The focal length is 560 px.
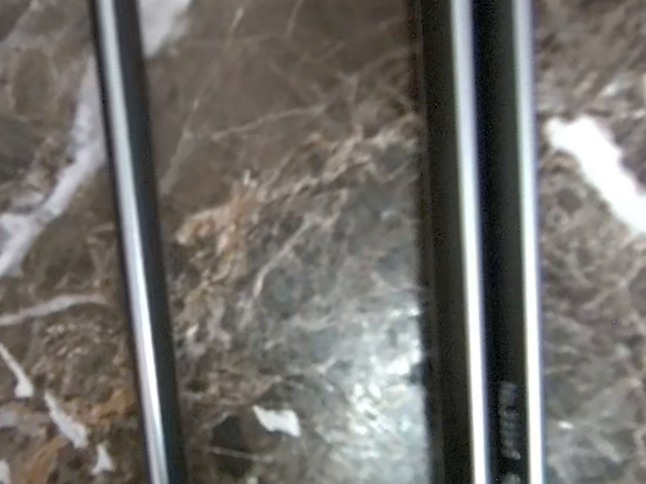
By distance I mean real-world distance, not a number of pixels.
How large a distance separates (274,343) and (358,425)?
18 mm

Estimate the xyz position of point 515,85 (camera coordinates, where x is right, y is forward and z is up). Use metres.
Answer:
(0.025, 0.091, 0.020)

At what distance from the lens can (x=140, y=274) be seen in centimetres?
8.1

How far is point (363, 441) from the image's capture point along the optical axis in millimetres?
92

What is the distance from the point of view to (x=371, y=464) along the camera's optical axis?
0.093 m

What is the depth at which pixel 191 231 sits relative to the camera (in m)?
0.084

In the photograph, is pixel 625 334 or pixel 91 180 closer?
pixel 91 180

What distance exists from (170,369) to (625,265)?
0.070 meters

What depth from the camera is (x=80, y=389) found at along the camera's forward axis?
8.2 centimetres

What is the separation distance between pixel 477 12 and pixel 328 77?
22mm

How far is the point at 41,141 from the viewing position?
3.07 inches

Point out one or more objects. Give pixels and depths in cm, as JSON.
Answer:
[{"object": "thin black pencil", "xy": [126, 182], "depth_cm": 7.9}]

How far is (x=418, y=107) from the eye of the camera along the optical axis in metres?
0.091

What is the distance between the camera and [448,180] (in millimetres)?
91

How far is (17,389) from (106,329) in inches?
0.68

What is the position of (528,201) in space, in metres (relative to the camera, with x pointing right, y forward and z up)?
(0.028, 0.093, 0.005)
